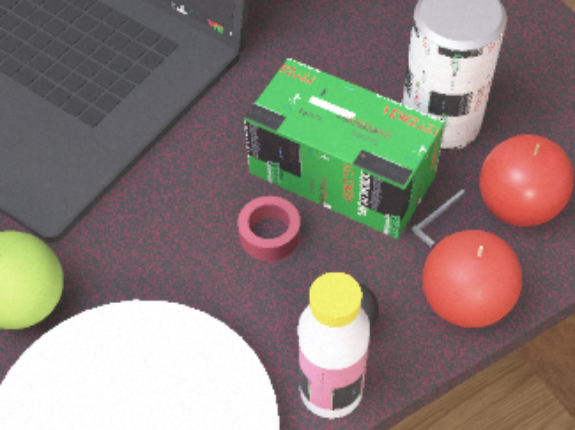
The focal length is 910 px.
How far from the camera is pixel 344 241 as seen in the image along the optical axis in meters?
0.710

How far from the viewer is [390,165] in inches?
26.12

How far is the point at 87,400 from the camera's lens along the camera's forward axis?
2.086 feet

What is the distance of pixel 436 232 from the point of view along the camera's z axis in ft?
2.339

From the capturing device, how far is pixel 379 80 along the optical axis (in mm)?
802

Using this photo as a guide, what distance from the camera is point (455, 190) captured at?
73.5 centimetres

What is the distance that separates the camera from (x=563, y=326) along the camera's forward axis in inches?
48.39
